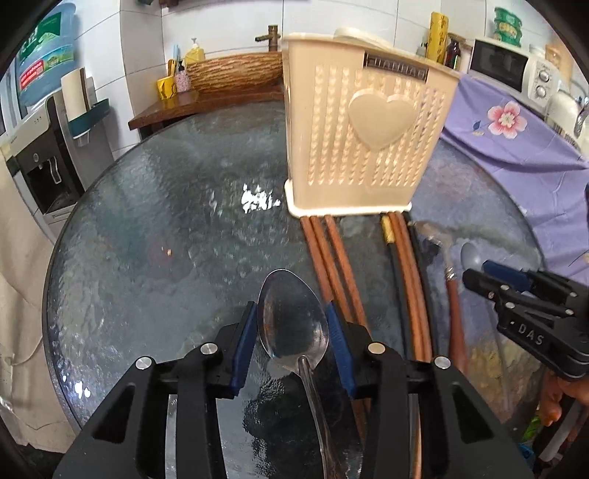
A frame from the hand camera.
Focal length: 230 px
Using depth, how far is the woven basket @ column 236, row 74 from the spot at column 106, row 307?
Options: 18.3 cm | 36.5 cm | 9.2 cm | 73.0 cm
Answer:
73.0 cm
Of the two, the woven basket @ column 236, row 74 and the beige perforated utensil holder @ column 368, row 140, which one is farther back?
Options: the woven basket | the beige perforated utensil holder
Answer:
the woven basket
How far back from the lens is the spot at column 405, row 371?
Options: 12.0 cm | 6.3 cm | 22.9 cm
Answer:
6.3 cm
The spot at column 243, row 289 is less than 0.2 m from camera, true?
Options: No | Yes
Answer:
Yes
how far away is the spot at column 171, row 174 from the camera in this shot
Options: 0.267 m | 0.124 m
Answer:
0.267 m
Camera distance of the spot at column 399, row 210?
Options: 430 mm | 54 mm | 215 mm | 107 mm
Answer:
215 mm
